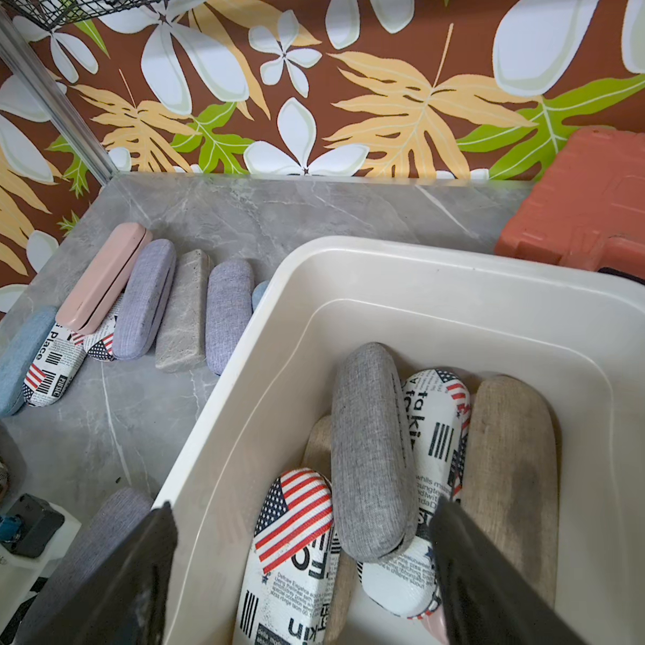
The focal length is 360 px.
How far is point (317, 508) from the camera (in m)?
0.26
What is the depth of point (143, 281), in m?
0.46
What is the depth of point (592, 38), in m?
0.35
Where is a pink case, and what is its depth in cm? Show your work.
Pixel: (85, 307)
Edge pixels: (71, 329), (140, 225)
Span in pixels = sqrt((140 - 71)^2 + (329 - 225)^2) = 125 px
Physical span: about 15.8 cm
Distance = focal length * physical span / span in pixels = 360 * 15.8 / 125 = 45.5 cm
